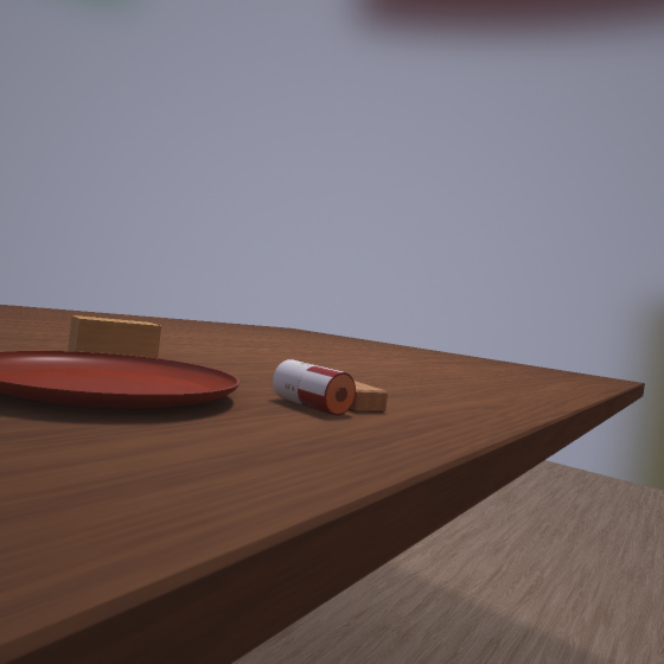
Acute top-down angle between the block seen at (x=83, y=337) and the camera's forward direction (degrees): 53
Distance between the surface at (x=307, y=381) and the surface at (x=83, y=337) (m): 0.21
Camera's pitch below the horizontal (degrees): 2
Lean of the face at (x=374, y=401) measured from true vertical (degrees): 0
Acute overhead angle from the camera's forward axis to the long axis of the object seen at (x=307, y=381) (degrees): 44
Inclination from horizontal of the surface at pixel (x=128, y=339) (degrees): 90
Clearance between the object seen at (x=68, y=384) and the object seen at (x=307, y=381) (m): 0.02
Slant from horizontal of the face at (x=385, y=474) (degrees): 0
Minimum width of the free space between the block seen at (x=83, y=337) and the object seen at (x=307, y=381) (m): 0.16
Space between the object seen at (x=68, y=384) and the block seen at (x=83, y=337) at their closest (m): 0.07
